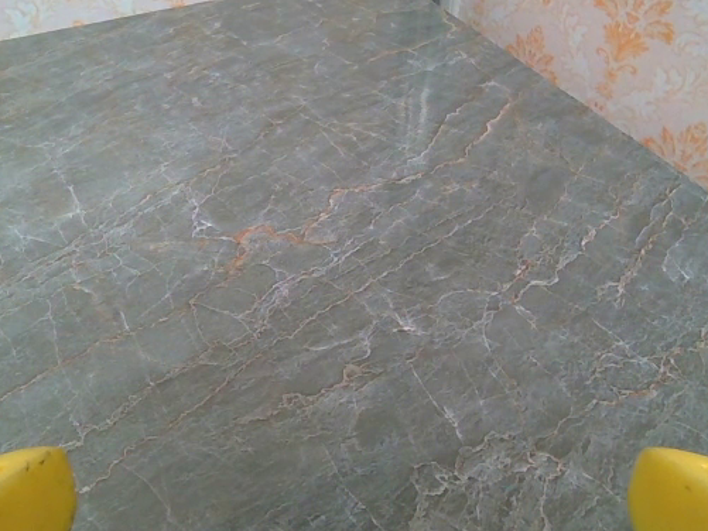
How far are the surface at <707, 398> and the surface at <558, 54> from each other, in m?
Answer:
0.275
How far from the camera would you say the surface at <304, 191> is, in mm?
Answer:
261
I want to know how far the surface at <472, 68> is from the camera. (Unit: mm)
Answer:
343
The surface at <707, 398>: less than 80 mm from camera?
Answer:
nope
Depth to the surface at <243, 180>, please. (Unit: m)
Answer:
0.267
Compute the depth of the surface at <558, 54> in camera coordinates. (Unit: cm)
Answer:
38.1
